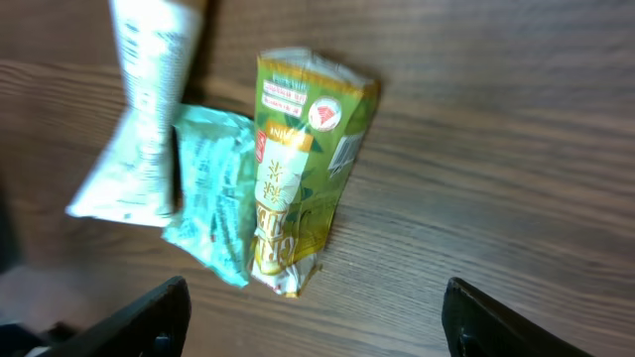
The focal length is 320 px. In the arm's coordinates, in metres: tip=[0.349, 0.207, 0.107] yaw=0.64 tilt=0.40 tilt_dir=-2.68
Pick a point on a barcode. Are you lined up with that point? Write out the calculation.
Barcode: pixel (349, 144)
Where the gripper would land: (387, 174)
Error right in the image: about -0.016 m
Error up in the image: about 0.024 m
Image right, in the arm's axes = (cos(yaw), sin(yaw)) = (cos(0.64), sin(0.64)) = (0.802, 0.597)
Image up, in the arm's axes = (-sin(yaw), cos(yaw)) = (-0.597, 0.802)
Move = error right * image right + error up * image up = -0.016 * (0.802, 0.597) + 0.024 * (-0.597, 0.802) = (-0.027, 0.010) m
Target = tip + move = (0.349, 0.207) + (-0.027, 0.010) = (0.322, 0.217) m
Length of the move = sqrt((-0.027)^2 + 0.010^2) = 0.029 m
Lined up (within 0.02 m)? 0.029 >= 0.02, so no
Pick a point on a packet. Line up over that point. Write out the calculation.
Packet: pixel (316, 99)
Where the gripper would land: (387, 174)
Error right in the image: about -0.028 m
Error up in the image: about 0.048 m
Image right, in the arm's axes = (cos(yaw), sin(yaw)) = (cos(0.64), sin(0.64)) = (0.802, 0.597)
Image up, in the arm's axes = (-sin(yaw), cos(yaw)) = (-0.597, 0.802)
Move = error right * image right + error up * image up = -0.028 * (0.802, 0.597) + 0.048 * (-0.597, 0.802) = (-0.051, 0.022) m
Target = tip + move = (0.349, 0.207) + (-0.051, 0.022) = (0.298, 0.229) m
Length of the move = sqrt((-0.051)^2 + 0.022^2) = 0.056 m
Lined up before moving (within 0.02 m)? 0.056 >= 0.02, so no
